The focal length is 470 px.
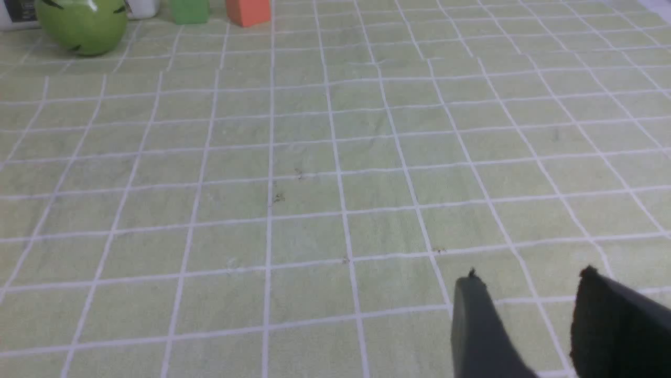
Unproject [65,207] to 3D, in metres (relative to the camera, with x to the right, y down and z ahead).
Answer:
(-0.178, 0.010, 0.313)

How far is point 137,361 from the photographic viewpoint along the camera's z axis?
9.25 inches

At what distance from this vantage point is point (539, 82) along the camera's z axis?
41.6 centimetres

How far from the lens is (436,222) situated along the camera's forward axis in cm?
29.9

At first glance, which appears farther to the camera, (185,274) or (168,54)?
(168,54)

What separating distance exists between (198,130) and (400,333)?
227 millimetres

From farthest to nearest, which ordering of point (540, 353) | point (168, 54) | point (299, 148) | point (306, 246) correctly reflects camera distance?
point (168, 54) → point (299, 148) → point (306, 246) → point (540, 353)

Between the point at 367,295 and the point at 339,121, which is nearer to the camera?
the point at 367,295

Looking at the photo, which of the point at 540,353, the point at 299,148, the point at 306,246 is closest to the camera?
the point at 540,353

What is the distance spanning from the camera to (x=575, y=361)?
11.8cm

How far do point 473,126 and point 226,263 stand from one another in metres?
0.217

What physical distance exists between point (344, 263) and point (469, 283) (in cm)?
16.6

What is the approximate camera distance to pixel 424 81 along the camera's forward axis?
16.61 inches

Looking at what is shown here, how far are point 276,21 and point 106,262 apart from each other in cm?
33.8

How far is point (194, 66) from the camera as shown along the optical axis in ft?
1.476

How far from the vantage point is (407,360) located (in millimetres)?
232

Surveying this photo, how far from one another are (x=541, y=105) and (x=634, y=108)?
0.072m

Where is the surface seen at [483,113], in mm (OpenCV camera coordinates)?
(119, -64, 385)

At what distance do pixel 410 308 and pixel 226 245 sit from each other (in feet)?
0.379

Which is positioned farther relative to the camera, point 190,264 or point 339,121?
point 339,121

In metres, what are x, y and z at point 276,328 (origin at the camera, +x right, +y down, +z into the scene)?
(-0.031, 0.071, 0.247)

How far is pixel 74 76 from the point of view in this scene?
17.07 inches

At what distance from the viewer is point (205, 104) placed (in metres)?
0.401
